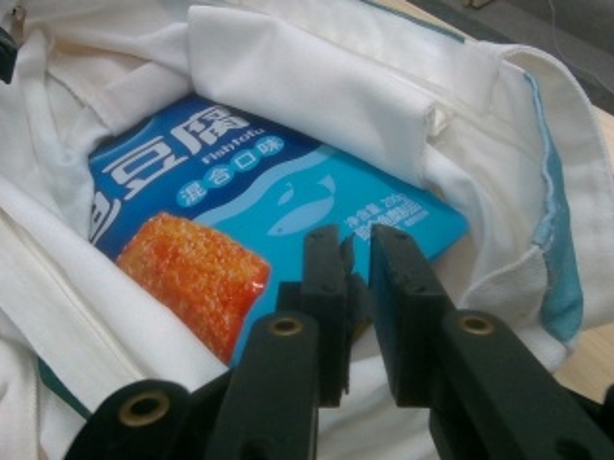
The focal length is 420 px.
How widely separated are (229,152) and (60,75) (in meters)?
0.128

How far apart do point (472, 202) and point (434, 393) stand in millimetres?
121

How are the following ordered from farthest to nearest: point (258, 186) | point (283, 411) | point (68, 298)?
point (258, 186) > point (68, 298) > point (283, 411)

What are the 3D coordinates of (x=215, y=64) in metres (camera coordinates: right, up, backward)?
(-0.052, 0.095, -0.239)

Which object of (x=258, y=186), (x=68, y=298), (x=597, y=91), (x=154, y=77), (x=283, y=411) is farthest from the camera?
(x=597, y=91)

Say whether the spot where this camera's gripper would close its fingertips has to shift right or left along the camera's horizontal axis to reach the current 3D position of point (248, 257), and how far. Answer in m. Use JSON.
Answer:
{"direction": "left", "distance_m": 0.034}

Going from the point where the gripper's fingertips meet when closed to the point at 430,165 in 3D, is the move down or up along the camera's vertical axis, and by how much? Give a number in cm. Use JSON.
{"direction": "up", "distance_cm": 3.4}

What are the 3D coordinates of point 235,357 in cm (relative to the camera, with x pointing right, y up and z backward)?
(-2.6, -4.6, -15.2)

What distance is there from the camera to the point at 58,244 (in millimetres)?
171

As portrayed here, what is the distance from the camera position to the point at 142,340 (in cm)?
14.6

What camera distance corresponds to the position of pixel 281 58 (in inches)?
8.36

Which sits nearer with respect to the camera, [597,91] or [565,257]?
[565,257]

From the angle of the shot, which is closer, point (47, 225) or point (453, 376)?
point (453, 376)

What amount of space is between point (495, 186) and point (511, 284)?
91mm

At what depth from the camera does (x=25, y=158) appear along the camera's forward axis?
221 mm

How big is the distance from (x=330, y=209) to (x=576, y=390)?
174 mm

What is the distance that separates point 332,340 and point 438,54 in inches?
7.19

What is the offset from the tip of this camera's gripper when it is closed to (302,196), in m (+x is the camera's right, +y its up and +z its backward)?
(-0.013, 0.021, -0.075)

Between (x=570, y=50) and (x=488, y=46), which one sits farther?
(x=570, y=50)

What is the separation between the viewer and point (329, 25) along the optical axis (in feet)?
0.769

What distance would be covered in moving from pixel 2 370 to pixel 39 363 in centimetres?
1.7

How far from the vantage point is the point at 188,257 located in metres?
0.176

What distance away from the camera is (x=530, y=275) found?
112 mm

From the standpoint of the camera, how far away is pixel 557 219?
0.115m

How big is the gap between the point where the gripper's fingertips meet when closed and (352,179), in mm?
86

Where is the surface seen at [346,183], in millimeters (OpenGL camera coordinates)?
(18, 21, -191)

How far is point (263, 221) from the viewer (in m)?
0.180
